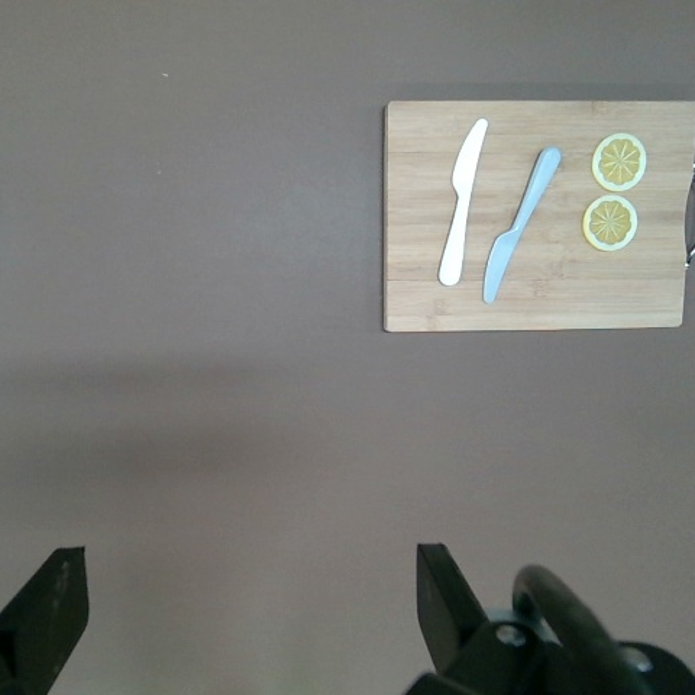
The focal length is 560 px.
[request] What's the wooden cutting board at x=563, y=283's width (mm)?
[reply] About 330 mm
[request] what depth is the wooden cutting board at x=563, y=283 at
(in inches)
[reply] About 23.8 in
